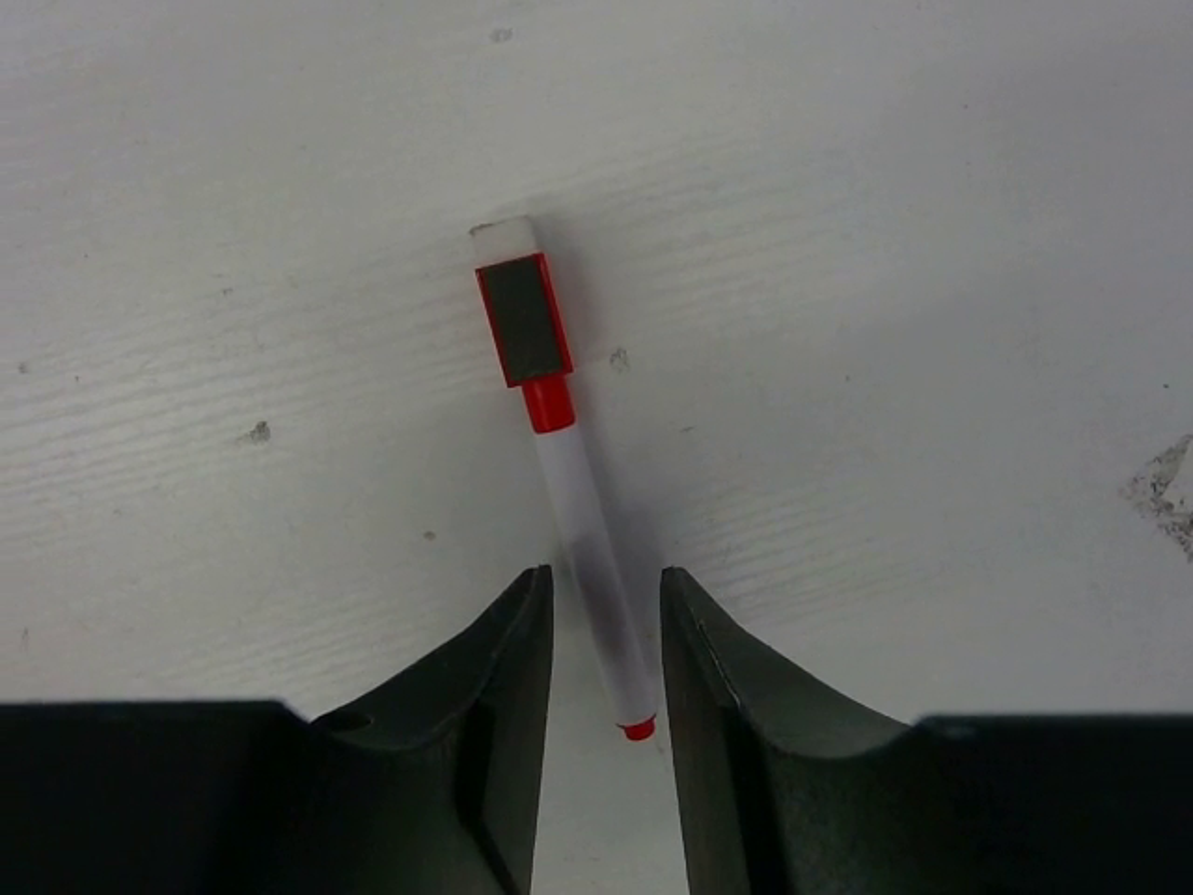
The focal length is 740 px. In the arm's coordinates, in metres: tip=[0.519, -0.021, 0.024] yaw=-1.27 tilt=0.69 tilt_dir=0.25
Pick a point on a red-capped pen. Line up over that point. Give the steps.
Red-capped pen: at (580, 500)
Spot straight below the gripper: (603, 535)
Error right in the image ≈ -0.005 m
Error up in the image ≈ 0.008 m
Image right, in the arm's axes = (cos(yaw), sin(yaw)) = (cos(-1.27), sin(-1.27)) = (0.296, -0.955)
Image up, in the arm's axes = (-sin(yaw), cos(yaw)) = (0.955, 0.296)
Move = error right × image right + error up × image up = -0.005 × (0.296, -0.955) + 0.008 × (0.955, 0.296) = (0.006, 0.007) m
Goal = tip + move = (0.519, -0.021) + (0.006, 0.007) = (0.525, -0.014) m
Length of the move = √(0.006² + 0.007²) = 0.009 m
Lined up already (within 0.02 m)? 0.009 < 0.02, so yes
